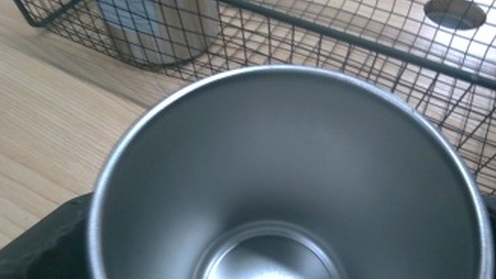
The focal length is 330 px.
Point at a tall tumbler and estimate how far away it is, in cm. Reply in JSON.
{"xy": [163, 29], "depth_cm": 21.8}
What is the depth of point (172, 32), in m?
0.22
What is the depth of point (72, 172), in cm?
19.9
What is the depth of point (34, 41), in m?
0.27
